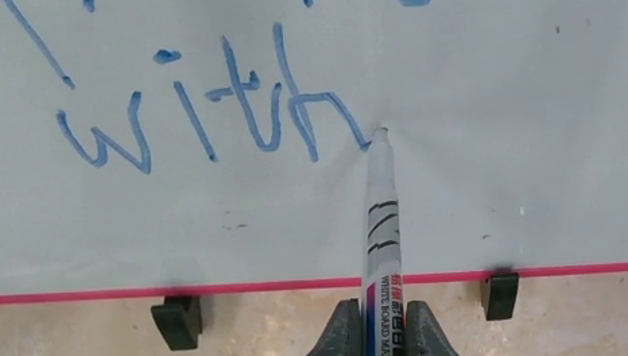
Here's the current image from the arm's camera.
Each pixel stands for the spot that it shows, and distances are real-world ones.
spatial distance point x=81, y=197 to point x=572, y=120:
179 millimeters.
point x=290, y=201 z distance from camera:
226 millimeters.
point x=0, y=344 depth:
311 millimeters.
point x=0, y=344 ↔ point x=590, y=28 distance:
306 millimeters.
